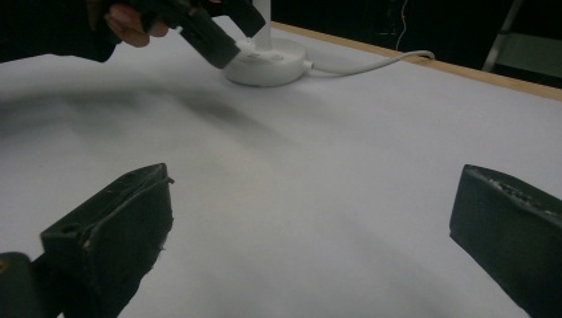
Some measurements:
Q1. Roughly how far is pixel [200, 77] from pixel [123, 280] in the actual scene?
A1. 351 mm

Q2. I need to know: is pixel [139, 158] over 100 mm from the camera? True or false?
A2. true

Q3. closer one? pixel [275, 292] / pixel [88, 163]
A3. pixel [275, 292]

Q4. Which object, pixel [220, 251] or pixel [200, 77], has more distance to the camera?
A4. pixel [200, 77]

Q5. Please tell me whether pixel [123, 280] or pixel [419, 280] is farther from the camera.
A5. pixel [419, 280]

